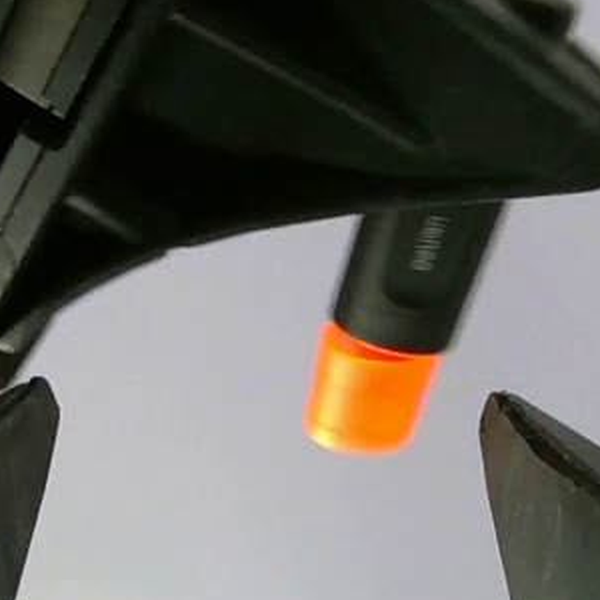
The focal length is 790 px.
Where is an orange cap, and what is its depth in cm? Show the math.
Location: (371, 389)
Endpoints: (314, 380), (419, 412)
Size in the image = √((419 − 314)² + (412 − 380)²) = 110 px
True size ≈ 2.5 cm
Depth = focal length × true size ÷ size in the image = 790 × 2.5 ÷ 110 = 18.0 cm
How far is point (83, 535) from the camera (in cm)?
66.3
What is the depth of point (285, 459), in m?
0.620
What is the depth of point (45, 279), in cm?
14.1
